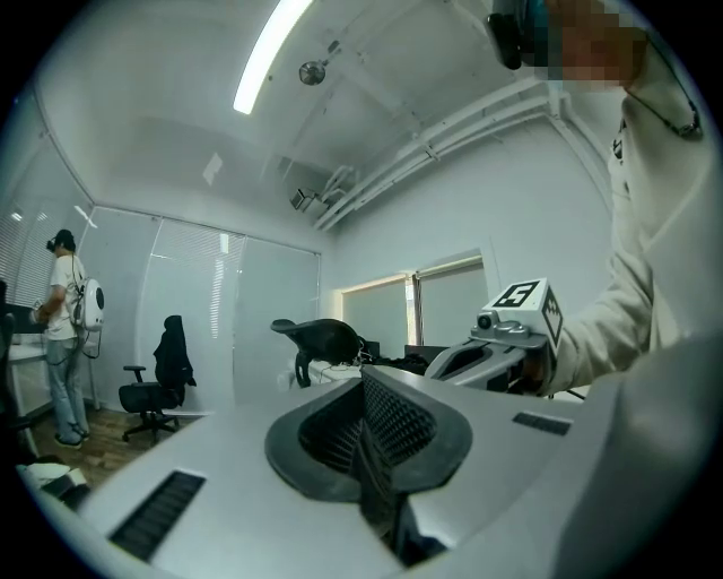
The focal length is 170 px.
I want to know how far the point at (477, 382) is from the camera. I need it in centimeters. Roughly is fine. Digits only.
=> 11
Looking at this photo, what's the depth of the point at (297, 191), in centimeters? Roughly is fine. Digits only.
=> 236
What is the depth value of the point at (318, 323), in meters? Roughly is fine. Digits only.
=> 0.42
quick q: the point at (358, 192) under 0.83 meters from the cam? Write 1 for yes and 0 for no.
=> 0
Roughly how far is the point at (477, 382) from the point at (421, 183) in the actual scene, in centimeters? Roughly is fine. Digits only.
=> 215
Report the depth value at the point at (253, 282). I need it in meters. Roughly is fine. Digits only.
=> 2.01
